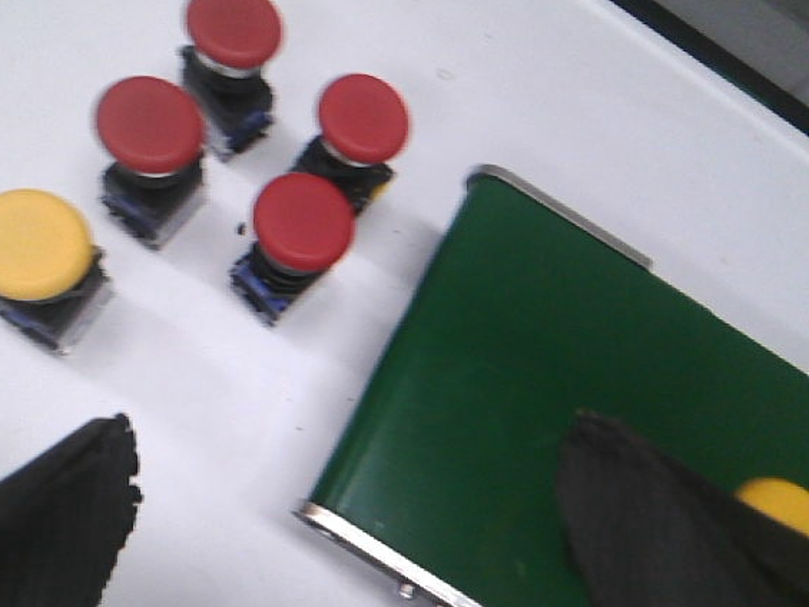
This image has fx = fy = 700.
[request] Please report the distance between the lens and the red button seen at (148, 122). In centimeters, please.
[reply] about 25.2 cm
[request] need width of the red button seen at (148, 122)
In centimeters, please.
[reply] about 3.7 cm
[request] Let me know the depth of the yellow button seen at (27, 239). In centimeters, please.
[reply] about 22.8 cm
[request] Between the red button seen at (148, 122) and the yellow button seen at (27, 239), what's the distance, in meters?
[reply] about 0.059 m
